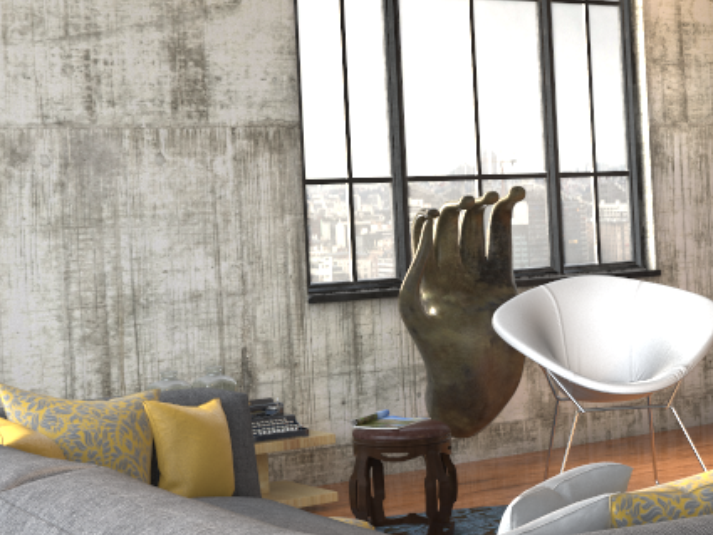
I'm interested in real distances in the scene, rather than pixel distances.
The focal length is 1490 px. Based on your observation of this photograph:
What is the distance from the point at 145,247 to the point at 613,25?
349cm

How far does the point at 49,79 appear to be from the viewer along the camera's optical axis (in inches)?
270

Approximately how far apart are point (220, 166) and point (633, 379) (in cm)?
225

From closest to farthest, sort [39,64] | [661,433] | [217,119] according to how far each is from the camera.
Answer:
[39,64]
[217,119]
[661,433]

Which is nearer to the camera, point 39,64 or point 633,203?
point 39,64

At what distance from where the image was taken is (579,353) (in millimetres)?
7130

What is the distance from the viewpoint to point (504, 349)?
7.57 metres

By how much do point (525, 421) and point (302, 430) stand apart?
1.96 metres

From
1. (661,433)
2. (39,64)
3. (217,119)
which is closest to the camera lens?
(39,64)

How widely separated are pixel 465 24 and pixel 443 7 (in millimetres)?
177

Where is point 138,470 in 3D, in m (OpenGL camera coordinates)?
(-0.61, -0.56, -4.15)

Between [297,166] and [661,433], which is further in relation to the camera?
[661,433]

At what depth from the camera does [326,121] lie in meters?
7.86

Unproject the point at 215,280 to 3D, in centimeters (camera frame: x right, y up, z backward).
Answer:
(-70, -7, -735)

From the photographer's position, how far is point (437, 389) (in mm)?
7481

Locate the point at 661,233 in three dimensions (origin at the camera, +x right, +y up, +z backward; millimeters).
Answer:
(1856, 208, -9116)

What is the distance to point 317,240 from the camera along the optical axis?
7.82 metres

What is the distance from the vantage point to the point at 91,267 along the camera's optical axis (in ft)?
22.9

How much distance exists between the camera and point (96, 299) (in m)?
6.99

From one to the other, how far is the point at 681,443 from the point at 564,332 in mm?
1846

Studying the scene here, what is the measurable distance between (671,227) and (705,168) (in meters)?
0.48

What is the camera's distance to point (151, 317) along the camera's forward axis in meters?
7.16
